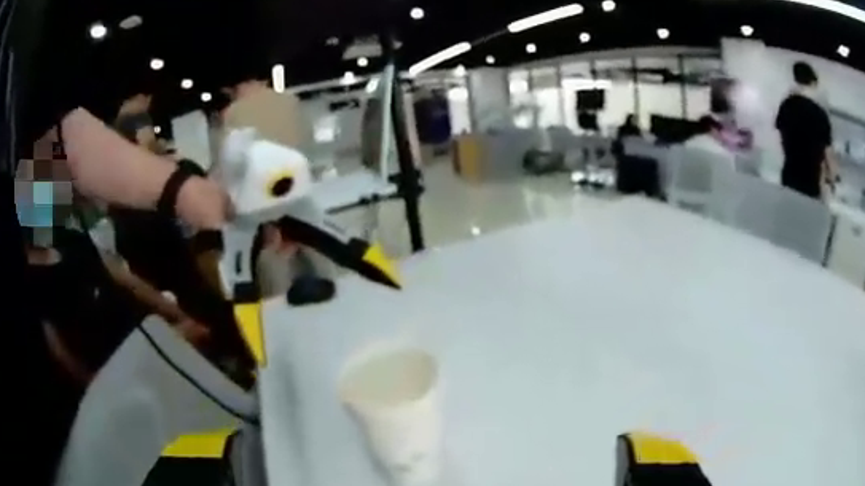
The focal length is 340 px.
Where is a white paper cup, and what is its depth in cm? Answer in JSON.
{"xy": [389, 384], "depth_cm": 23.4}
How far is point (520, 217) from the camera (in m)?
3.562
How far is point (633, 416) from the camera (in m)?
0.274
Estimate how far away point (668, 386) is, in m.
0.294
